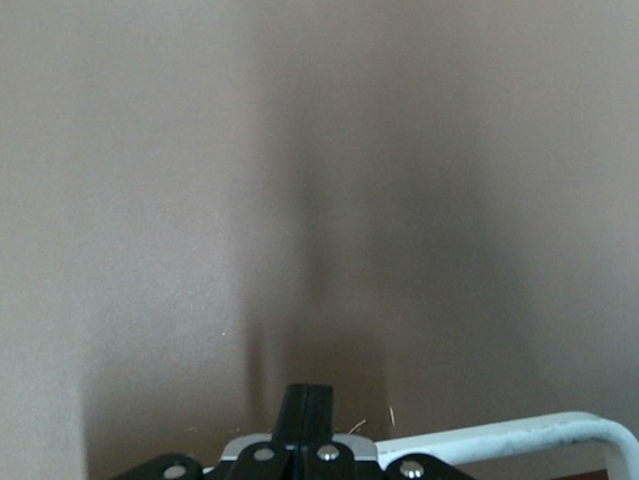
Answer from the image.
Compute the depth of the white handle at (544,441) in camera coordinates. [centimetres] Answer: ~18.5 centimetres
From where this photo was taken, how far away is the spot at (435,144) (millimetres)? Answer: ~315 millimetres
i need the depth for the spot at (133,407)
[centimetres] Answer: ~28.8 centimetres
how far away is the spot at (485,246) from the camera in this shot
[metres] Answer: ~0.316 metres
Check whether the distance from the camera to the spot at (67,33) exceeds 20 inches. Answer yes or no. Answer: No
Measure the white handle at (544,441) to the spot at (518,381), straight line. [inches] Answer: ~5.4 inches
